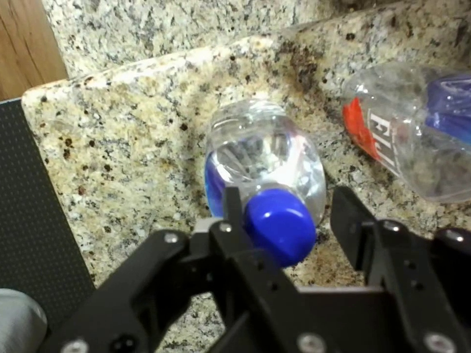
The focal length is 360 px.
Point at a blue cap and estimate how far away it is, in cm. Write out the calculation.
Pixel: (280, 228)
Edge pixels: (249, 200), (311, 249)
Size in pixels = sqrt((311 - 249)^2 + (249 - 200)^2) = 79 px
Physical size: about 3.3 cm
Distance = focal length * physical size / size in pixels = 360 * 3.3 / 79 = 15.0 cm
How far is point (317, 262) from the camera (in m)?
0.349
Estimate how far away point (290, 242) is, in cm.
14.2
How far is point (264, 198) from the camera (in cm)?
15.1
